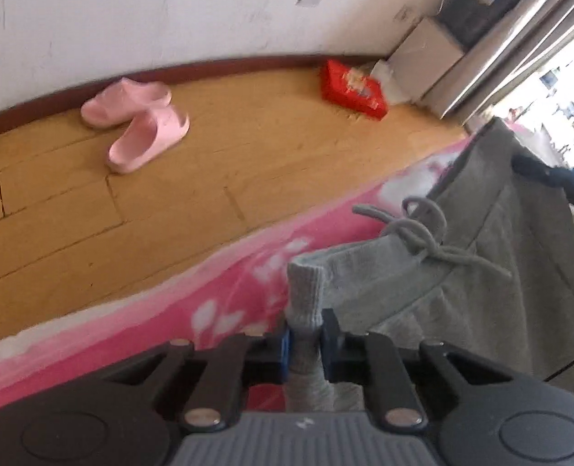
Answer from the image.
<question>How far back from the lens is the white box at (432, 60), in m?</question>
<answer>Its depth is about 1.218m.</answer>
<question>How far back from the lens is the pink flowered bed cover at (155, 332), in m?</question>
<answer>Its depth is about 0.172m.</answer>
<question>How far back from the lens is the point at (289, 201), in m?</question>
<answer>Its depth is about 0.850m.</answer>
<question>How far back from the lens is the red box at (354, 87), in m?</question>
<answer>Its depth is about 1.091m.</answer>
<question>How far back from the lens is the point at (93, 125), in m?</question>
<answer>Its depth is about 0.714m.</answer>
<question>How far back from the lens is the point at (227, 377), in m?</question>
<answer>Its depth is about 0.074m.</answer>
